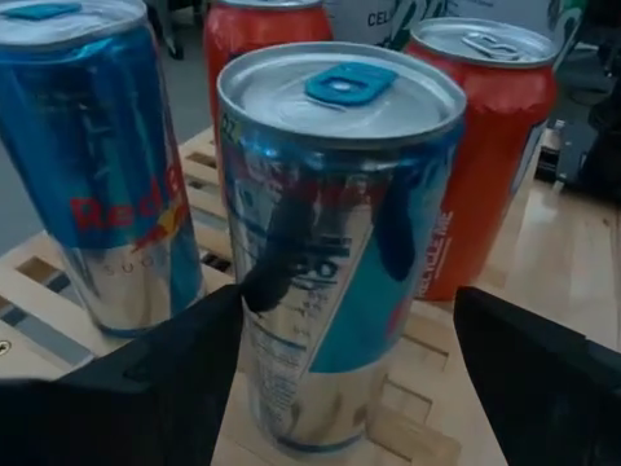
Next, the distance between the surface at (600,311) and the surface at (280,187). Round it.
Answer:
47 cm
Next, the distance between the surface at (315,288) and the surface at (180,109). Round it.
Answer:
291 cm
Next, the distance between the surface at (599,108) and the surface at (286,206). Round it.
Answer:
62 cm
depth check: the surface at (599,108) vs the surface at (445,36), which is farther
Answer:
the surface at (599,108)
